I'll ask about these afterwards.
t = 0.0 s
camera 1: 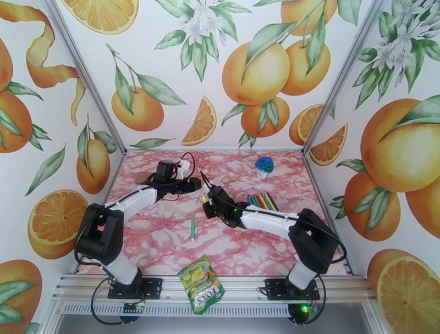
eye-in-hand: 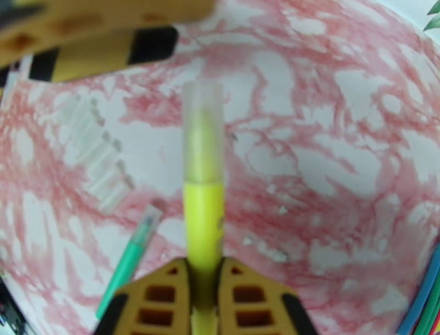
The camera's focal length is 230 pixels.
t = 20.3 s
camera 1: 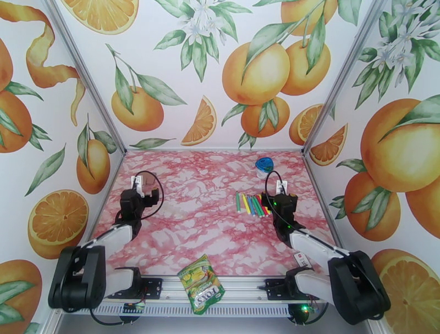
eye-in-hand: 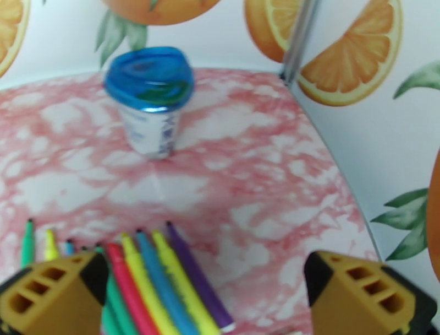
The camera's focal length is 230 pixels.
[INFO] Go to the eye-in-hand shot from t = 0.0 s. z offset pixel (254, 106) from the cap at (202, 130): 13 centimetres
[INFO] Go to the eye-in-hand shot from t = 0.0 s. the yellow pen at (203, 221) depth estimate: 8 centimetres
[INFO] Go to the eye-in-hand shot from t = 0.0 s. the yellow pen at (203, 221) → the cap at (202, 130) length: 3 centimetres
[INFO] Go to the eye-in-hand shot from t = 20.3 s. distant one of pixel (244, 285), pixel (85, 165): Pixel (85, 165)
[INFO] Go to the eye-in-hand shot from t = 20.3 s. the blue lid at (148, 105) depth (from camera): 19 centimetres
